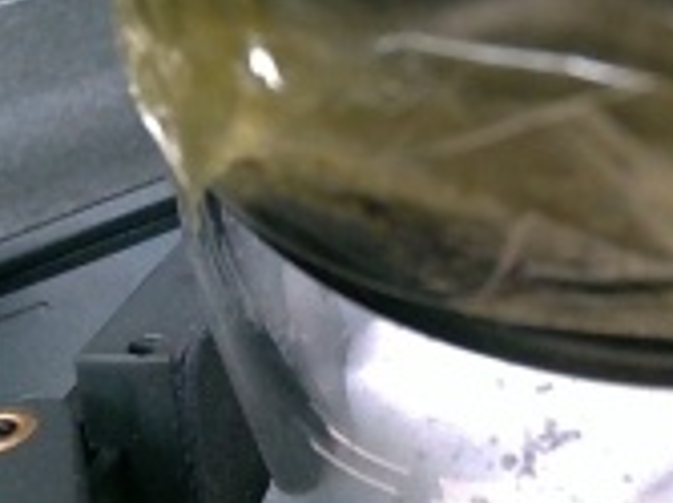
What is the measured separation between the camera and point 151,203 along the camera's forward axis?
0.363 m

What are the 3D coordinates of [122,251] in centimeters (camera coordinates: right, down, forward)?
(-8.1, 0.0, 35.9)

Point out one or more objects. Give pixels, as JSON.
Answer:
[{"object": "clear jar", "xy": [598, 235]}]

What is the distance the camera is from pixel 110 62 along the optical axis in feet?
5.543

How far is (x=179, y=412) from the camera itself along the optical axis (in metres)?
0.077

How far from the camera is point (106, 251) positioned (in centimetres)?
35.8

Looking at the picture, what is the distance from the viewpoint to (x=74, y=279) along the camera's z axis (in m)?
0.350

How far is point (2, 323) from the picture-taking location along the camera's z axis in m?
0.338

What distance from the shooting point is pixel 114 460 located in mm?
78

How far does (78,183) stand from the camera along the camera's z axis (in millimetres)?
1489
